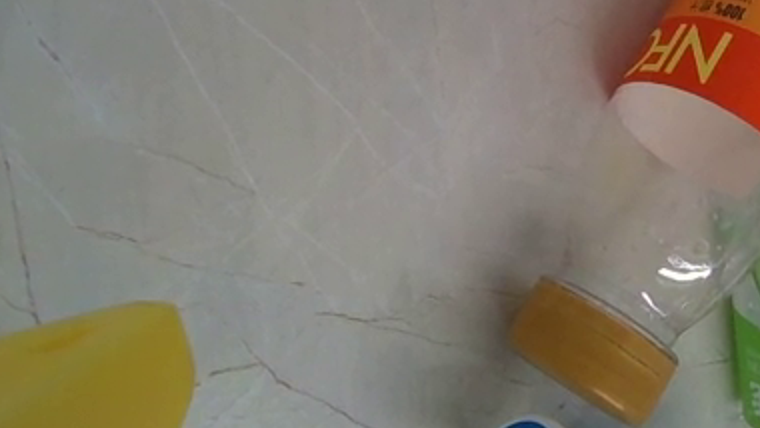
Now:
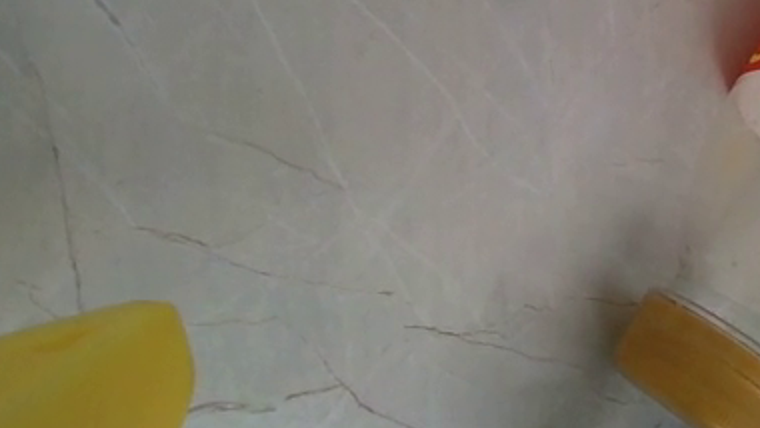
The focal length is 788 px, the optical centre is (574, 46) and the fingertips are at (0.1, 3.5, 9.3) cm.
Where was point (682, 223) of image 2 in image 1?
[567, 219]
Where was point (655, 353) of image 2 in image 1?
[539, 329]
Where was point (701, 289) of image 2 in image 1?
[580, 273]
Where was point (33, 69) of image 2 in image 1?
out of view
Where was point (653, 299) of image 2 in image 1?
[540, 284]
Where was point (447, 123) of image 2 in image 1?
[348, 136]
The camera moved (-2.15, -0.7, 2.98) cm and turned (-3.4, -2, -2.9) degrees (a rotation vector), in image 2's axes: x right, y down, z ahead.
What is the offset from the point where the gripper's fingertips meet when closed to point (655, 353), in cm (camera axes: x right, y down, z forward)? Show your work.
In image 1: (539, 329)
Lens distortion: small
Without the rotation = (539, 329) rotated by (3.4, 2, 2.9) degrees = (554, 276)
Shift in x = 554 - 655 = -101 px
Pixels from centre = 554 - 574 = -20 px
Depth = (focal length · move right - pixels from centre · move ahead) / shift = (788 · (-2.15) - (-20) · 2.98) / (-101) = (-1694.2 - (-59.6)) / (-101) = -1634.6 / (-101) = 16.2 cm
Right of the camera = (x - centre x) · depth / focal length = (655 - 574) · 16.2 / 788 = 1.7 cm
Down from the camera = (y - centre y) · depth / focal length = (353 - 46) · 16.2 / 788 = 6.3 cm
Offset = (right, down, depth) - fingertips = (1.7, 6.3, 16.2) - (0.1, 3.5, 9.3) = (1.6, 2.8, 6.9) cm
Between the fingers? no
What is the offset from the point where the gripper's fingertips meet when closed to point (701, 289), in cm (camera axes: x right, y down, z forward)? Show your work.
In image 1: (580, 273)
Lens distortion: small
Without the rotation = (580, 273) rotated by (3.4, 2, 2.9) degrees = (597, 224)
Shift in x = 597 - 701 = -104 px
Pixels from centre = 597 - 574 = 23 px
Depth = (focal length · move right - pixels from centre · move ahead) / shift = (788 · (-2.15) - 23 · 2.98) / (-104) = (-1694.2 - 68.54) / (-104) = -1762.74 / (-104) = 16.9 cm
Right of the camera = (x - centre x) · depth / focal length = (701 - 574) · 16.9 / 788 = 2.7 cm
Down from the camera = (y - centre y) · depth / focal length = (289 - 46) · 16.9 / 788 = 5.2 cm
Offset = (right, down, depth) - fingertips = (2.7, 5.2, 16.9) - (0.1, 3.5, 9.3) = (2.6, 1.7, 7.6) cm
Between the fingers? no
